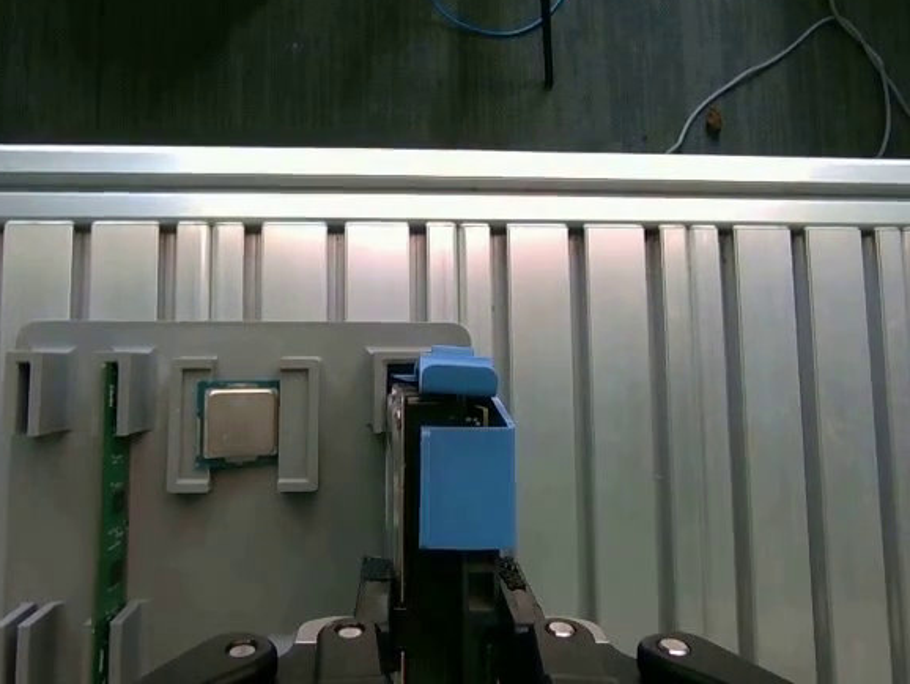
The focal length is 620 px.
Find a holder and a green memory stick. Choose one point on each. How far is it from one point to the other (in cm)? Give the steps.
Holder: at (326, 558), depth ≈ 27.9 cm
Green memory stick: at (109, 511), depth ≈ 25.5 cm
Difference in the image plane ≈ 9.1 cm
Depth difference = 27.9 - 25.5 = 2.4 cm
Straight-line distance = √(difference in the image plane² + depth difference²) = √(9.1² + 2.4²) = 9.4 cm
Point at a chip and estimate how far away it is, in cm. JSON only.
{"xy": [238, 426], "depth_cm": 27.1}
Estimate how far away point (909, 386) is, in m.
0.32
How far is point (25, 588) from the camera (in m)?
0.27
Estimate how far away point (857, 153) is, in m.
1.23
